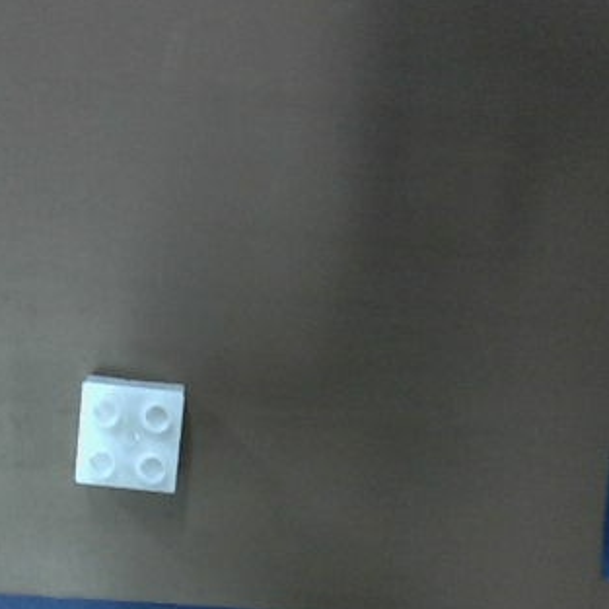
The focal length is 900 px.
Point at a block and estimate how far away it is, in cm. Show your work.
Pixel: (133, 434)
Edge pixels: (123, 490), (136, 379)
Apparent size = sqrt((136 - 123)**2 + (490 - 379)**2) = 112 px
True size ~ 3.6 cm
Depth = focal length * true size / apparent size = 900 * 3.6 / 112 = 28.9 cm
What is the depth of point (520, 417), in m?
0.300
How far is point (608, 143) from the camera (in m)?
0.285
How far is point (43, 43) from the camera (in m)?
0.283
